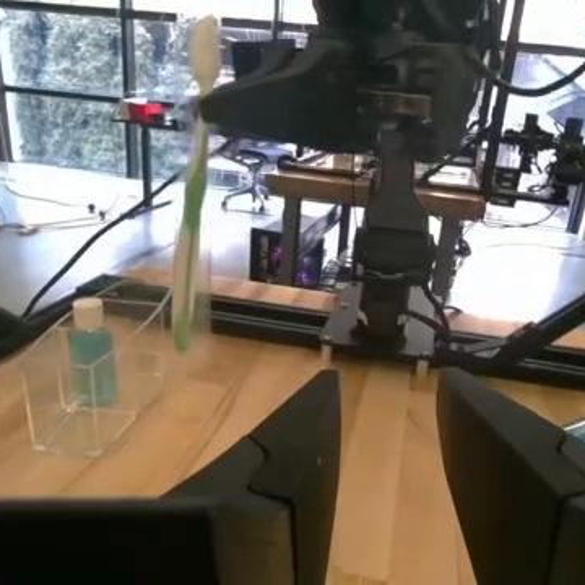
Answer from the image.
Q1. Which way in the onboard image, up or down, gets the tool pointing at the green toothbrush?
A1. up

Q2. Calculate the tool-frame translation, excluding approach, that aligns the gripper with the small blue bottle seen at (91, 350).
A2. left: 8.6 inches / down: 5.1 inches

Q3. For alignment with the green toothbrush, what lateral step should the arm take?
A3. left: 3.2 inches

